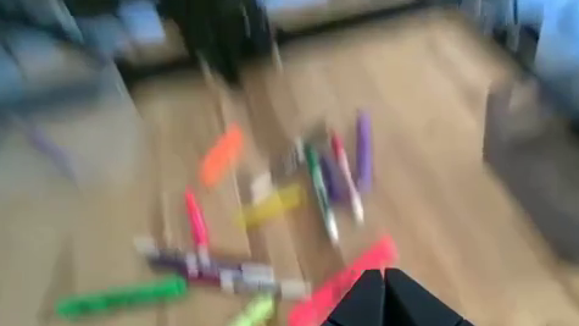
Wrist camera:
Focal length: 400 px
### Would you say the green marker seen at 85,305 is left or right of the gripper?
left

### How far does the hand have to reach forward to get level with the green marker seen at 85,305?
22.0 centimeters

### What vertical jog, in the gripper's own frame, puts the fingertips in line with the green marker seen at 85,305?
15.2 centimeters down

